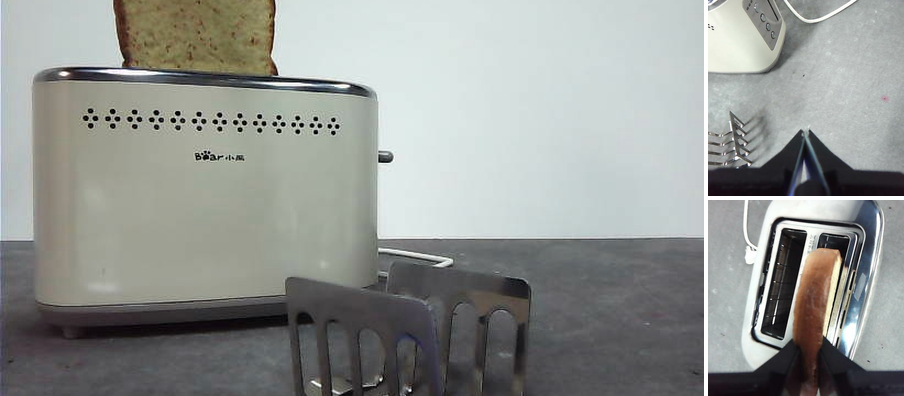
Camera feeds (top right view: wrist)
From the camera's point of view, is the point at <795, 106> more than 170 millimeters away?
yes
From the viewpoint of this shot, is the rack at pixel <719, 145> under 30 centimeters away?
no
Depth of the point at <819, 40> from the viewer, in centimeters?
41.7 centimeters
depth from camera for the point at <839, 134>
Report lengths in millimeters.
318 millimeters
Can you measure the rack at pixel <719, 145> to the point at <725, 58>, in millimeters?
169 millimeters
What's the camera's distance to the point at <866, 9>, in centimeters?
41.4 centimeters
